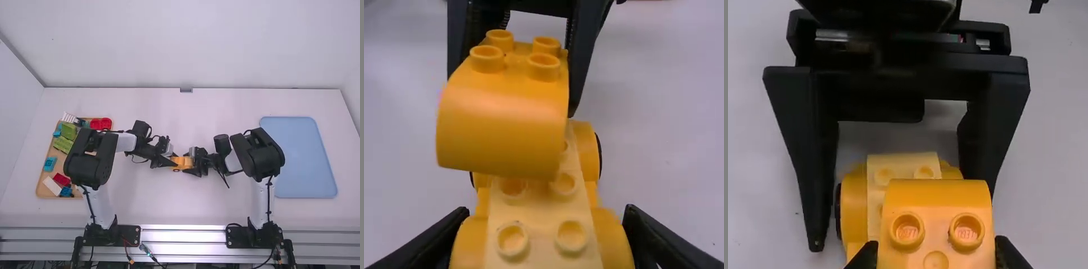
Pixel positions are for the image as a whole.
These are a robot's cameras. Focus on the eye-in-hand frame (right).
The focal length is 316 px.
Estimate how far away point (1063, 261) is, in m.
0.159
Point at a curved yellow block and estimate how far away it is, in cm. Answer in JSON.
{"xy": [936, 264], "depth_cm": 7.9}
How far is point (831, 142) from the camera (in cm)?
15.6
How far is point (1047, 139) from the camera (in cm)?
21.2
